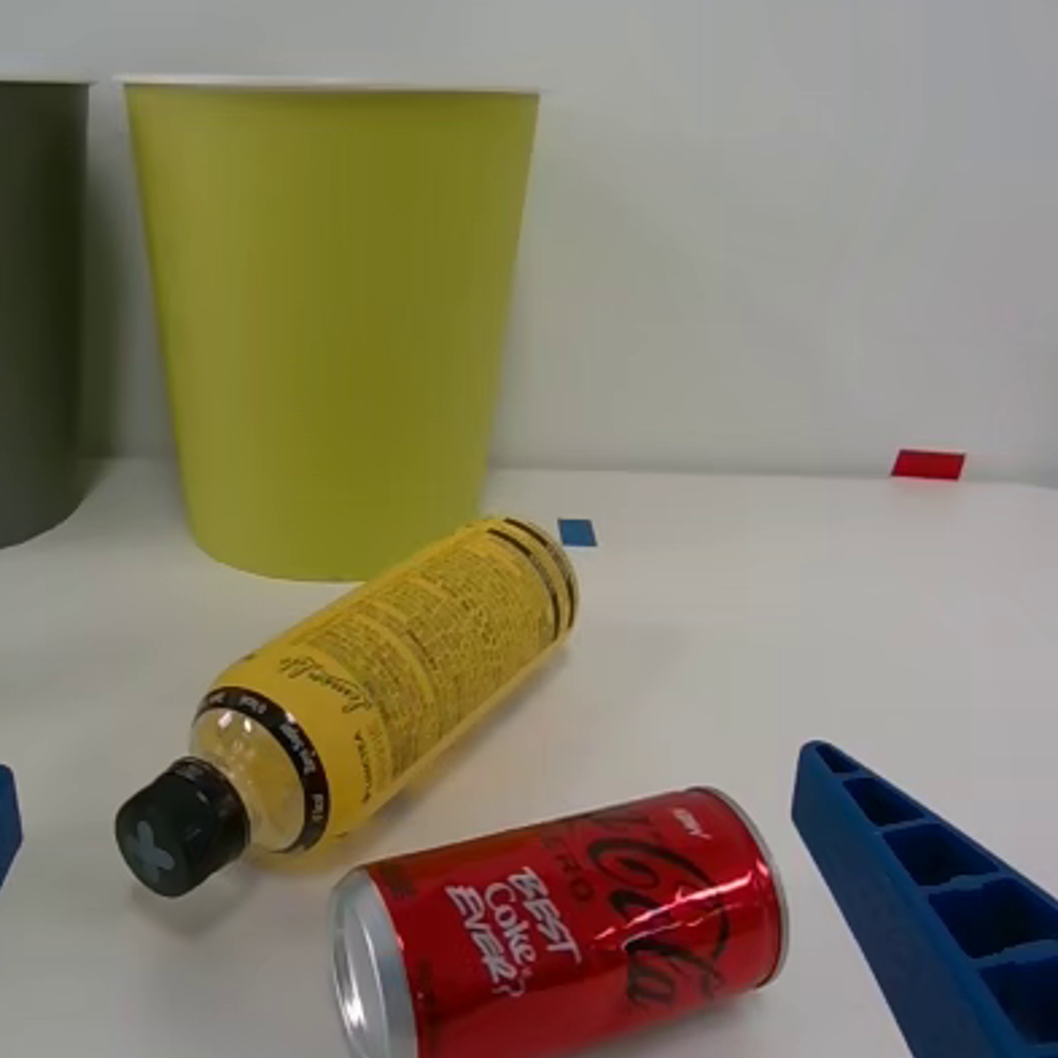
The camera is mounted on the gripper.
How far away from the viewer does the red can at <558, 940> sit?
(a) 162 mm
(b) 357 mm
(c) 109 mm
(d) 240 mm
d
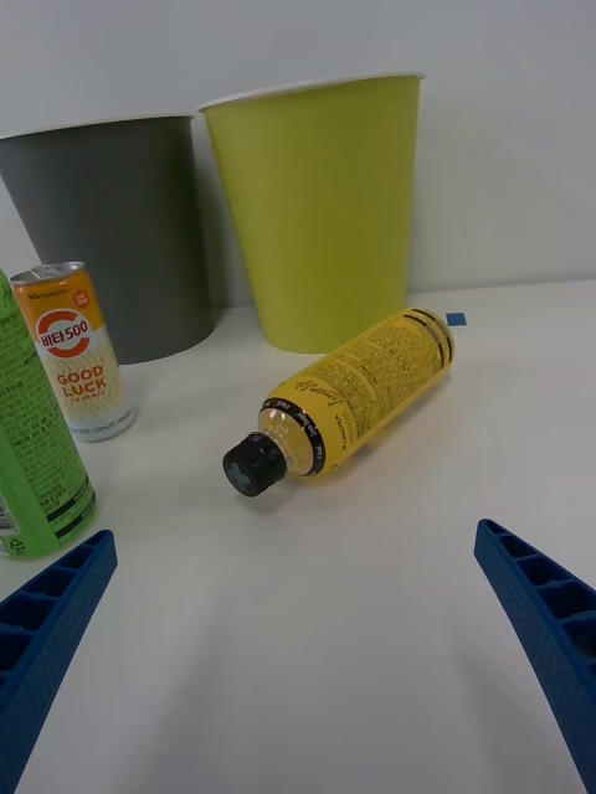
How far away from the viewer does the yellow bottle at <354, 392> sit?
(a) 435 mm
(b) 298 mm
b
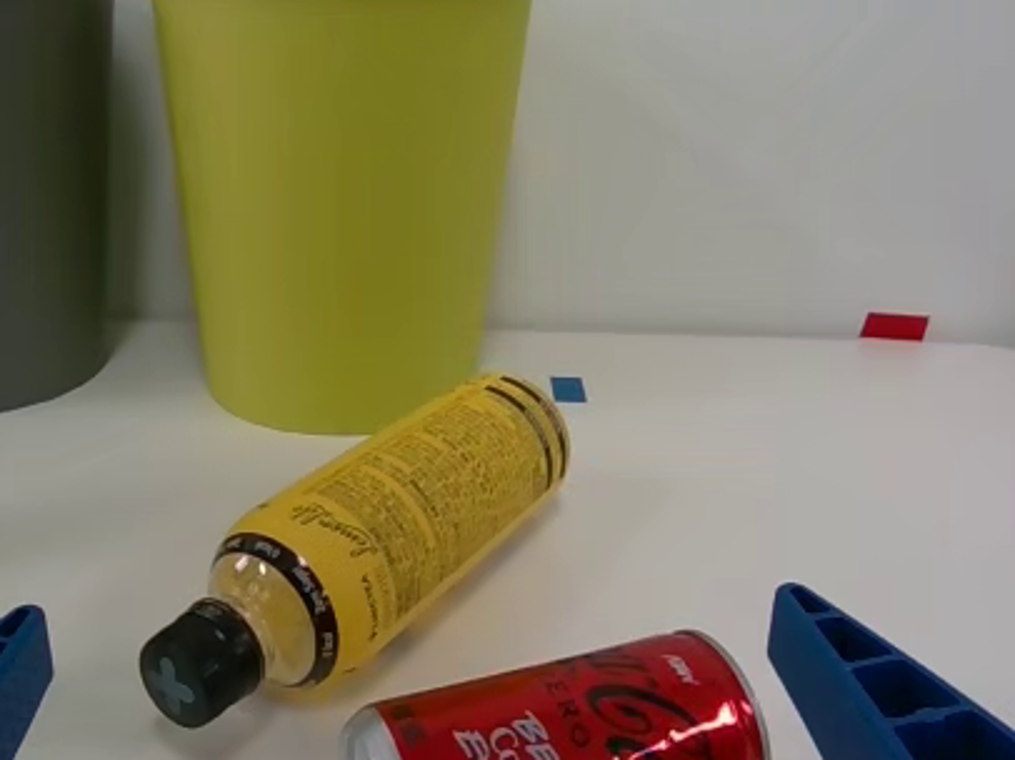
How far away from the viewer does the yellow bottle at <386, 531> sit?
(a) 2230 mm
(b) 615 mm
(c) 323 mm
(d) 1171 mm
c
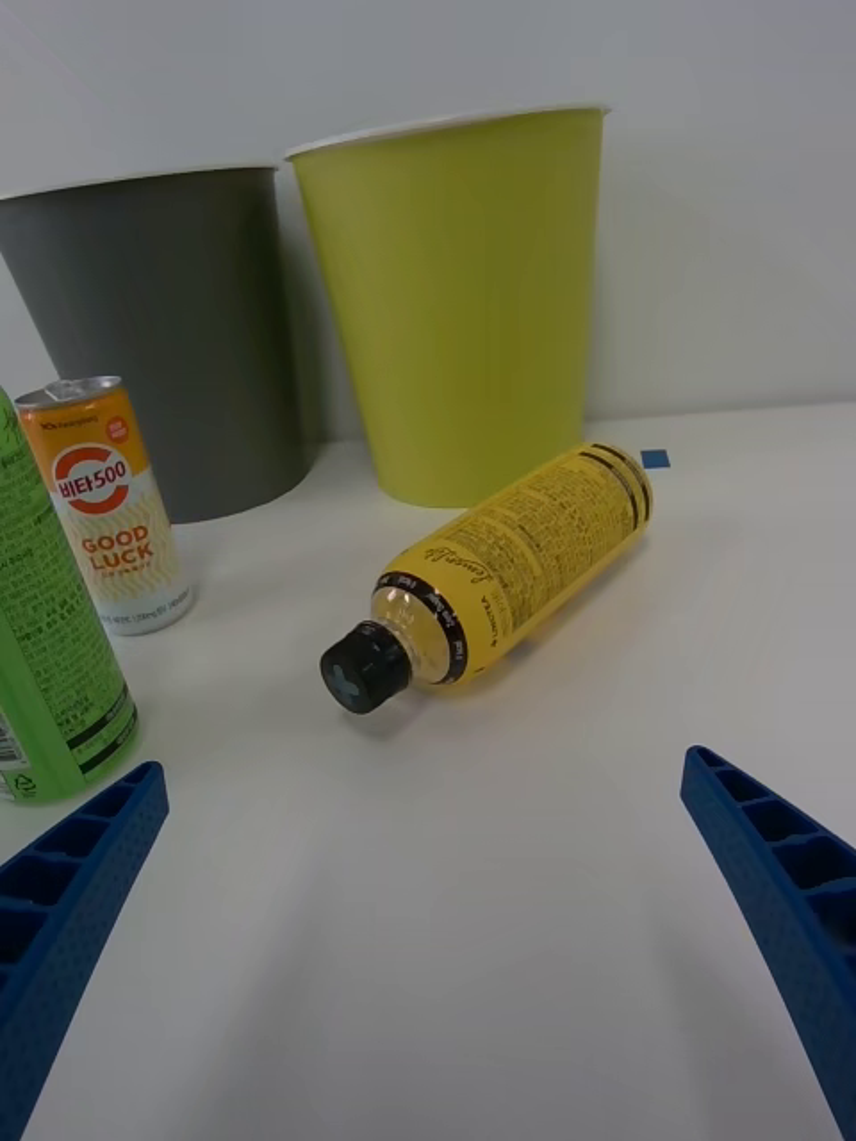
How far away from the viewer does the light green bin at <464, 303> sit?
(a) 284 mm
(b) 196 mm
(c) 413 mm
c
